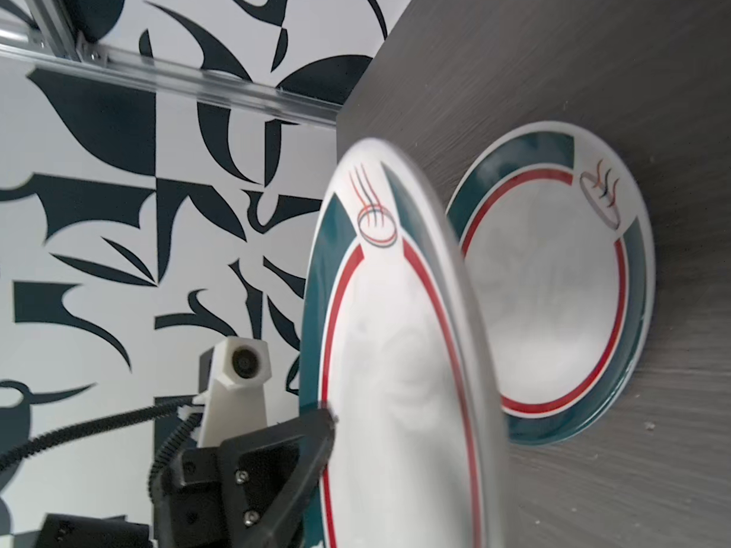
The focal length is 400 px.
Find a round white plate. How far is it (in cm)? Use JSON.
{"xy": [548, 218], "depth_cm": 26.9}
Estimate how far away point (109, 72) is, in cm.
59.7
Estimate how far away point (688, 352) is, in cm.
19.7
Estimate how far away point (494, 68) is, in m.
0.328
